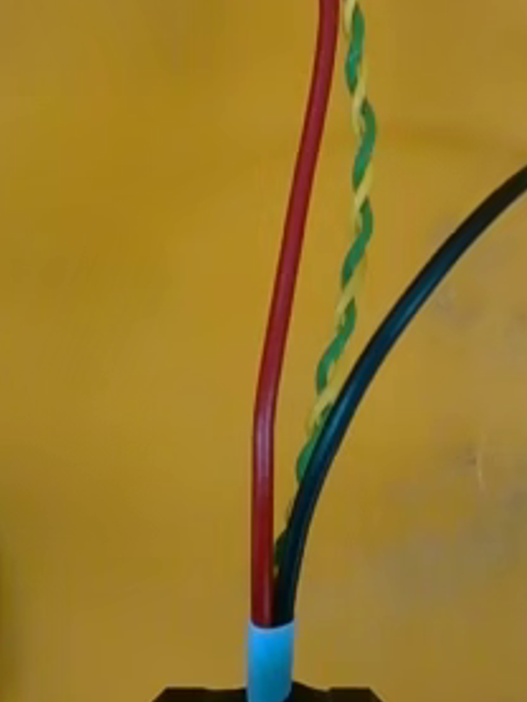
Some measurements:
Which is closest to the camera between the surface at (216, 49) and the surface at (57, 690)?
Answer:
surface at (216, 49)
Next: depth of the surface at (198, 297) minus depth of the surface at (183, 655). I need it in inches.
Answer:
-1.3
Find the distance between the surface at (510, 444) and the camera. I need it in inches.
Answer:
5.7
